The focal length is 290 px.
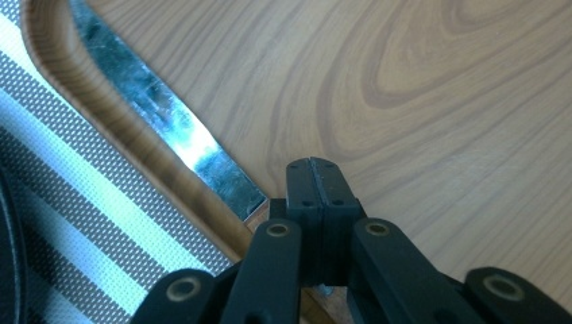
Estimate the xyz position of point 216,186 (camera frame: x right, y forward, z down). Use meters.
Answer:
(-0.027, 0.113, 0.009)

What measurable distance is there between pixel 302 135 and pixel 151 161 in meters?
0.058

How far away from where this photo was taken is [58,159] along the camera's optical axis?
115mm

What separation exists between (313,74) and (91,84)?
0.086m

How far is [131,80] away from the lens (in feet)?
0.368

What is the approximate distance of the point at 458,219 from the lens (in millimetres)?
116

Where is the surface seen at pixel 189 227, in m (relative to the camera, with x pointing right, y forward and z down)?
(-0.038, 0.115, 0.026)

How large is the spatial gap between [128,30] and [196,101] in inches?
1.50

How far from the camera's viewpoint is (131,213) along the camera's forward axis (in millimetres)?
115

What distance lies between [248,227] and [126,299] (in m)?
0.056

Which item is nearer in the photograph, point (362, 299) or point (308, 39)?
point (362, 299)

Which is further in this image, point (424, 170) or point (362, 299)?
point (424, 170)

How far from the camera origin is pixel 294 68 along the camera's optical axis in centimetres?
11.5

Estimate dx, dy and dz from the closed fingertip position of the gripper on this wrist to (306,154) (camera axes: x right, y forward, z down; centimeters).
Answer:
(-0.2, 0.1, -1.0)

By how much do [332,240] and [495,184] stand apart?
0.276 feet

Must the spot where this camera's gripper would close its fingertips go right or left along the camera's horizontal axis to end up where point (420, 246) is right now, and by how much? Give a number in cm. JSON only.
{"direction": "right", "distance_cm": 4.4}

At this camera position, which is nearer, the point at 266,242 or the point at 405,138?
the point at 266,242

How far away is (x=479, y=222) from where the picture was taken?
0.383ft

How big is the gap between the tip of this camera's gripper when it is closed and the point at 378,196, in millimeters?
27

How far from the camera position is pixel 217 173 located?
0.370ft

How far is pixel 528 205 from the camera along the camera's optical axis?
0.118 meters

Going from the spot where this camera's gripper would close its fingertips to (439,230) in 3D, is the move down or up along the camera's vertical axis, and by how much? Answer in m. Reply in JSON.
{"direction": "down", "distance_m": 0.020}

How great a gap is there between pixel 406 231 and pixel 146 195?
4.09 inches

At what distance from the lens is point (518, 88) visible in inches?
4.67

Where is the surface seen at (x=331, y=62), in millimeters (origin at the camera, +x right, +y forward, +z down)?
(18, 116, -39)
